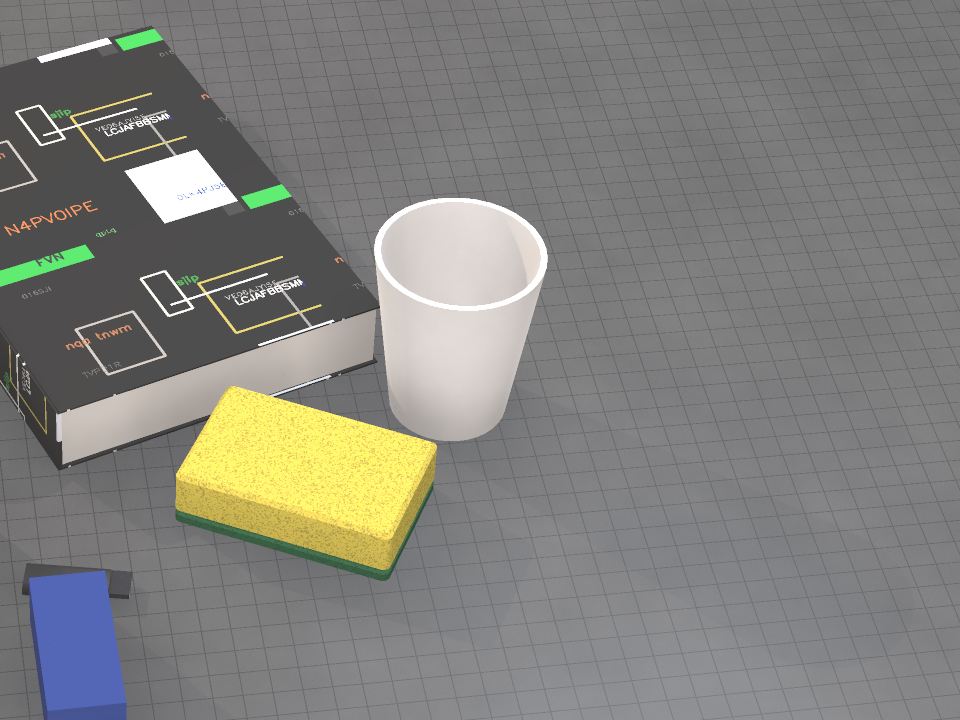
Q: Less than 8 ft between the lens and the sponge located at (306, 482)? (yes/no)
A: Yes.
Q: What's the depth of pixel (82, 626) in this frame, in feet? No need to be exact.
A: 4
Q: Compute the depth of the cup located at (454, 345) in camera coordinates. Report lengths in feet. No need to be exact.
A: 5
